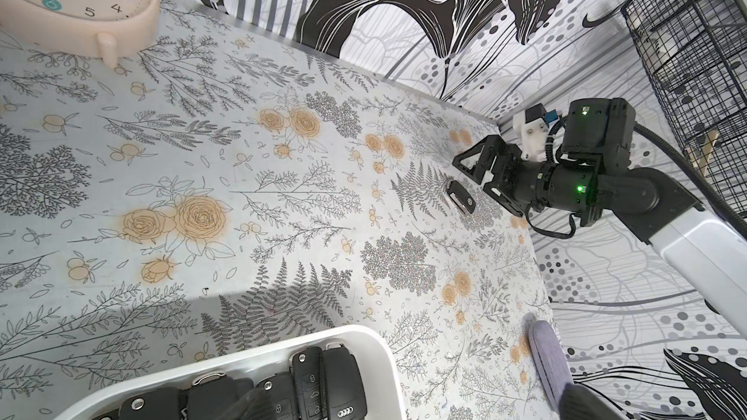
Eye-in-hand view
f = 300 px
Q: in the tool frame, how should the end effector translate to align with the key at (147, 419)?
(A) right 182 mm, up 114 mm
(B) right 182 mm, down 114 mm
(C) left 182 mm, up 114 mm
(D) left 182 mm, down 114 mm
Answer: (D) left 182 mm, down 114 mm
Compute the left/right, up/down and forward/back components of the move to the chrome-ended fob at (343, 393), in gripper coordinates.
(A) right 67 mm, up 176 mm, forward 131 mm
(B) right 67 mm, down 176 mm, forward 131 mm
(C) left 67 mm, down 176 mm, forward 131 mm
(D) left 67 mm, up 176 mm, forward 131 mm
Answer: (C) left 67 mm, down 176 mm, forward 131 mm
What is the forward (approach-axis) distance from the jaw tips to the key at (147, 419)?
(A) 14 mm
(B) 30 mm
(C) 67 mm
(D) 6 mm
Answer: (C) 67 mm
